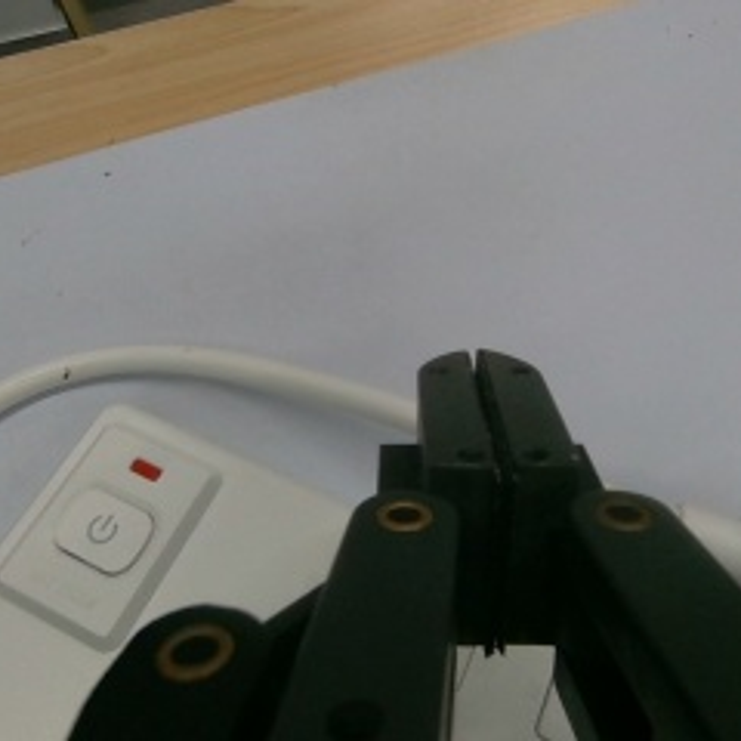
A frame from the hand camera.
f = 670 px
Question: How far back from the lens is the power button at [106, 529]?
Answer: Approximately 13.0 cm.

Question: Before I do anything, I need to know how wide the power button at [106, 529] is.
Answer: Approximately 1.2 cm.

